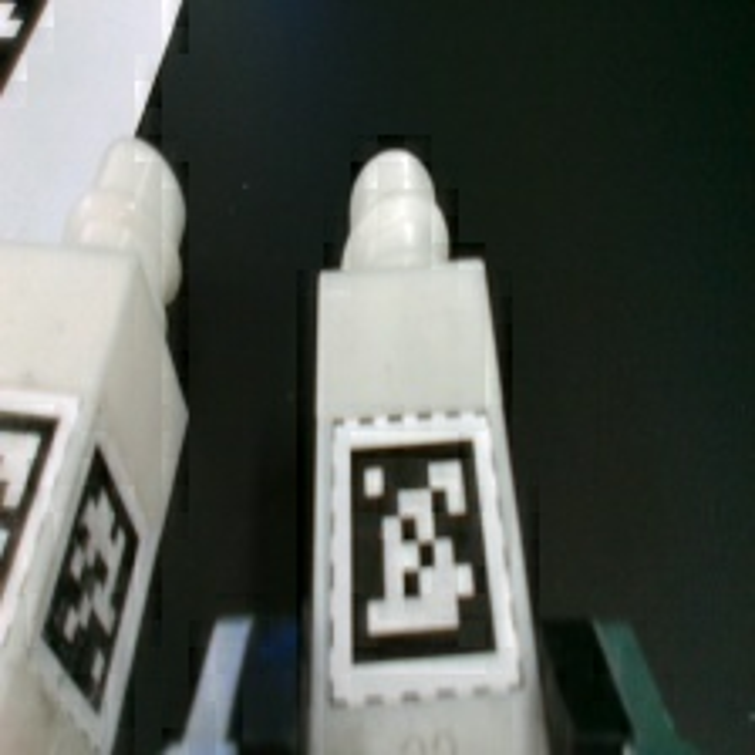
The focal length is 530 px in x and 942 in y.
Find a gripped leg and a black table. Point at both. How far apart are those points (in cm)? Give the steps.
Gripped leg: at (419, 439), depth ≈ 8.2 cm
Black table: at (608, 203), depth ≈ 15.0 cm
Difference across the image ≈ 6.6 cm
Depth difference = 15.0 - 8.2 = 6.8 cm
Total distance = sqrt(difference across the image^2 + depth difference^2) = sqrt(6.6^2 + 6.8^2) = 9.5 cm
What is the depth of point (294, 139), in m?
0.16
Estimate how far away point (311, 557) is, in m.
0.11
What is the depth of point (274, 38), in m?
0.18
